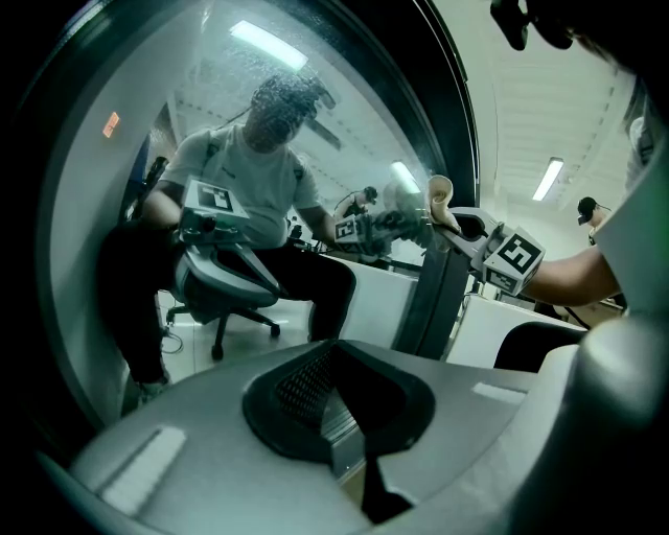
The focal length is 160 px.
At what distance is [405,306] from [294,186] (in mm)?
677

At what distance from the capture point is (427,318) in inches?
23.65

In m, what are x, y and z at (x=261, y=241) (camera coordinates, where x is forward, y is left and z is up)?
(0.506, 0.245, 0.084)

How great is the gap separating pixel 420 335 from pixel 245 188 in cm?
86.9

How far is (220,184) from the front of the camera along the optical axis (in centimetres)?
37.2

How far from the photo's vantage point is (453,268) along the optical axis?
22.18 inches

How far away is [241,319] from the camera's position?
2.957 ft

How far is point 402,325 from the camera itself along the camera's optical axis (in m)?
0.668

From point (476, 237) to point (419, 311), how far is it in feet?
1.613

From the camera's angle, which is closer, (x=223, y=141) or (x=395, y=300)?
(x=223, y=141)

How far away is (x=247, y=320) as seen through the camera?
916 mm

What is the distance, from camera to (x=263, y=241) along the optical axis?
51.0 cm

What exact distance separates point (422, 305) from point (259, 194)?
2.475 ft

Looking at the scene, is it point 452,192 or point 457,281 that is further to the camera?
point 457,281

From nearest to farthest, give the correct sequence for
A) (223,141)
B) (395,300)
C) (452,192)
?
(452,192) → (223,141) → (395,300)

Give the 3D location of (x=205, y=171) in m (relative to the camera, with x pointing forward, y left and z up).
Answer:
(0.333, 0.362, 0.267)

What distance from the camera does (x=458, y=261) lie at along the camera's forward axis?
55.1 centimetres
